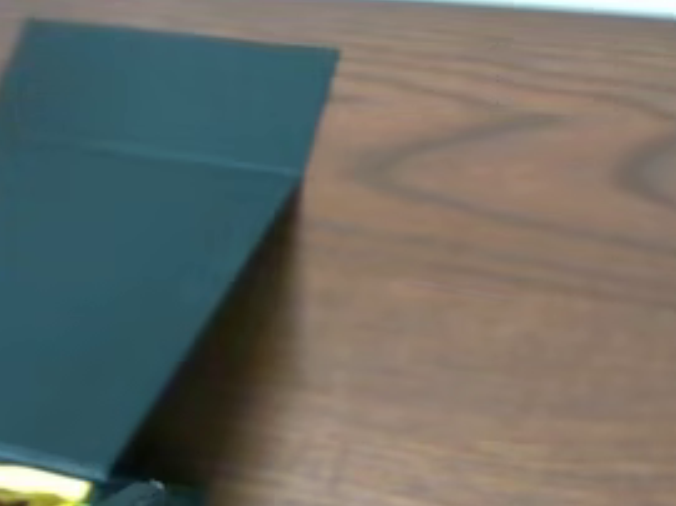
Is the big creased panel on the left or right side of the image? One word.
Left
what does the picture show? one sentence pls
A slightly blurry close view of a dark, creased flap over a wood-grain surface, with a bit of something yellow at the bottom left.
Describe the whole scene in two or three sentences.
A dark teal panel with a crease across it, which looks like an open box flap, takes up the left side of the view. It sits over a brown wood-grain surface and casts a shadow to its right. A bit of something shiny and yellow shows at the bottom left corner, and a pale strip runs along the top right edge.
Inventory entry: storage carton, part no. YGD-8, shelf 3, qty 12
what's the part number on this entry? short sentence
The part number is YGD-8.
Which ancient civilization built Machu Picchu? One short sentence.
Machu Picchu was built by the Inca in the 15th century.
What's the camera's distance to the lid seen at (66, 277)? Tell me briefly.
Close to 41.2 cm.
